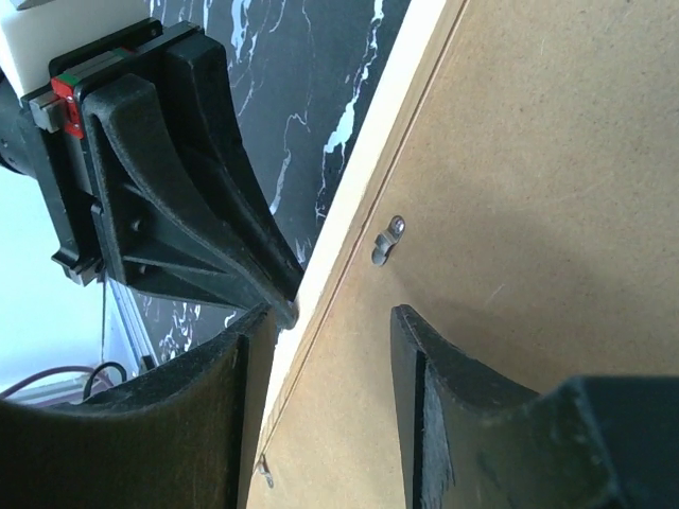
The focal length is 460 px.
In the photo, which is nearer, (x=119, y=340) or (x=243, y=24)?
(x=243, y=24)

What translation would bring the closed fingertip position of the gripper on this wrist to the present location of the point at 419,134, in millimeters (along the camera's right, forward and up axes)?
(31, 8, 60)

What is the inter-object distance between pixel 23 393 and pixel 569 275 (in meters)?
0.858

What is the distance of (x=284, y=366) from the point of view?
9.46 inches

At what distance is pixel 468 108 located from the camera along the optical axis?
0.460 feet

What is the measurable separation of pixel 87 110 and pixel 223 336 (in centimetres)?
9.5

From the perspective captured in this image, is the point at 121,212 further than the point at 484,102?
Yes

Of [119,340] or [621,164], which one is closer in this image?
[621,164]

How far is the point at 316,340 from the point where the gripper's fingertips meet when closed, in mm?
76

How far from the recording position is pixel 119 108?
15.2cm

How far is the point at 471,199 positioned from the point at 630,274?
50 mm

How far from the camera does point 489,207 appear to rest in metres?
0.137

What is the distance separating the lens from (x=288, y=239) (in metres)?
0.253

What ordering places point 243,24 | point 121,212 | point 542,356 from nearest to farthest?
point 542,356 → point 121,212 → point 243,24

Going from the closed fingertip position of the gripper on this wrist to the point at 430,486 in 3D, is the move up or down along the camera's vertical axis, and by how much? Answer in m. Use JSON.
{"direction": "down", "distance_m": 0.020}

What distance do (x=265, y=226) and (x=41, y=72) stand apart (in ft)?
0.318

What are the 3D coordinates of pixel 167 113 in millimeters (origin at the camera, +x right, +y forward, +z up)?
(-70, 190, 57)

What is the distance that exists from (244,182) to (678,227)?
0.520 feet

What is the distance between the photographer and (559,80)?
4.58 inches

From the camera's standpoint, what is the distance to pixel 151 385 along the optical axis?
0.080 m

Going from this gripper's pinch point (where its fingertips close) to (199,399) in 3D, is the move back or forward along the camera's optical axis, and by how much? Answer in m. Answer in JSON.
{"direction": "back", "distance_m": 0.074}

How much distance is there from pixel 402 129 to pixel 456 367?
0.322 ft

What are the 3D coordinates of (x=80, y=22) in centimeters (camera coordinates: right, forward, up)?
(-8.6, 15.5, 7.7)

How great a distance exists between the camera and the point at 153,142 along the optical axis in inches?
6.56

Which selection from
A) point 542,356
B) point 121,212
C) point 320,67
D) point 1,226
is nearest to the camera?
point 542,356

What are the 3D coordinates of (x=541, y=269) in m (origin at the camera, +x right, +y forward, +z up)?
(0.056, 0.126, -0.004)

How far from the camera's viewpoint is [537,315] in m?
0.128
